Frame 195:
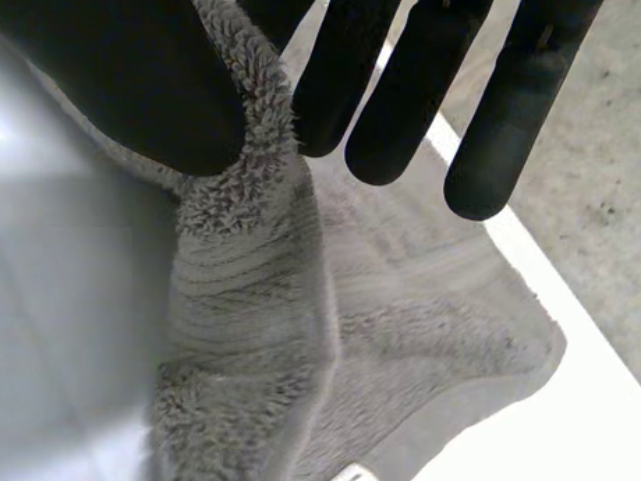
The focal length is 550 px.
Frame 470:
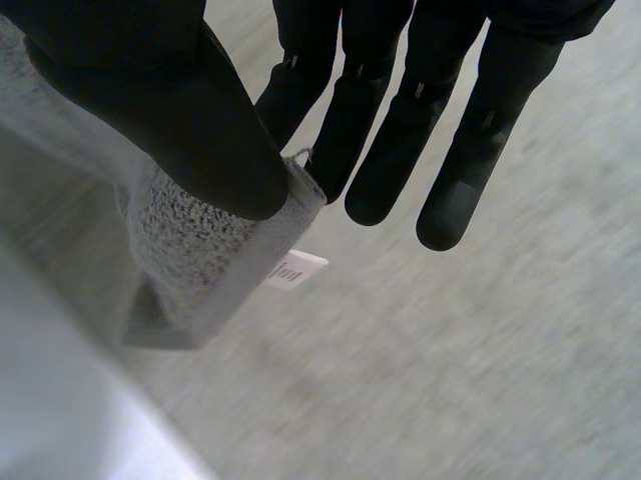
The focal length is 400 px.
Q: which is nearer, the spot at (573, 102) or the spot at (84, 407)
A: the spot at (84, 407)
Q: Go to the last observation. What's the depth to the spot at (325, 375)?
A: 489 millimetres
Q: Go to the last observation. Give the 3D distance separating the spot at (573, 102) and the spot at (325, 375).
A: 463 millimetres
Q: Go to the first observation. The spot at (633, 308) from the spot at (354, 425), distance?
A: 472 millimetres
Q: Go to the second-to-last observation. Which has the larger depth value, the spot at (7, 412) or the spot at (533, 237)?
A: the spot at (533, 237)
